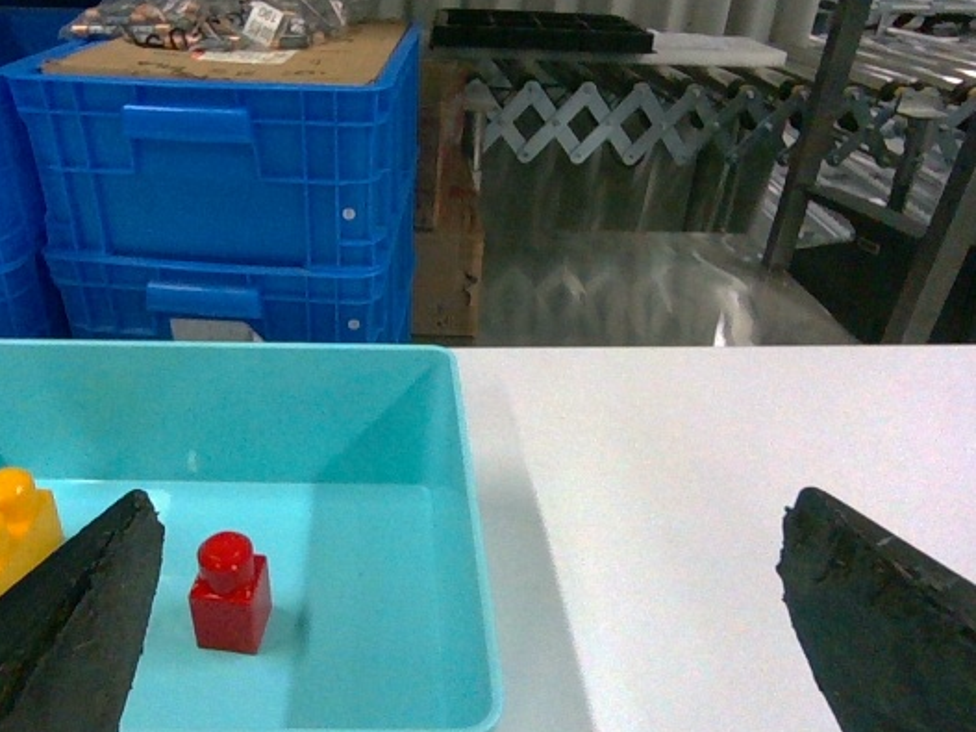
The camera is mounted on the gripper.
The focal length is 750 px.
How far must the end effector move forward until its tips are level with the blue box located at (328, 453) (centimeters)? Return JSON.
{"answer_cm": 28.5}
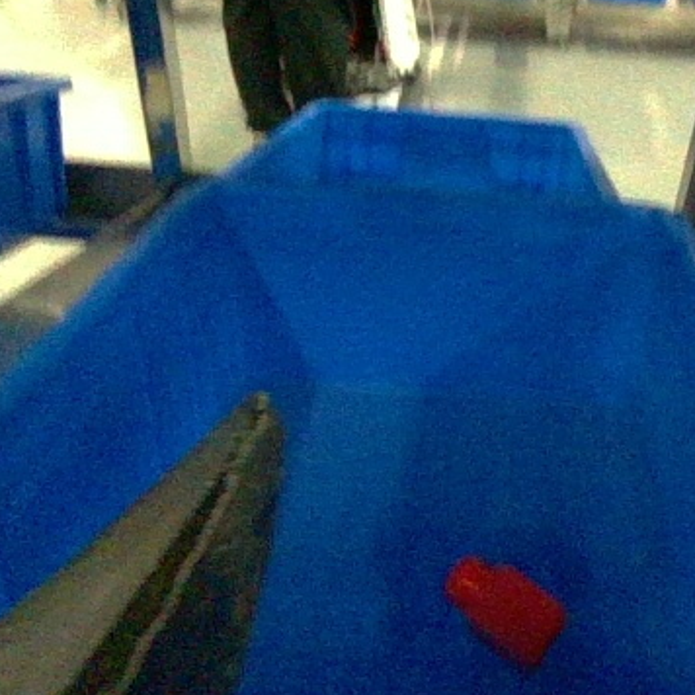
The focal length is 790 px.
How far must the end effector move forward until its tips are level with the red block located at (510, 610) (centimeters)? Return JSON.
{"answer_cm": 18.8}
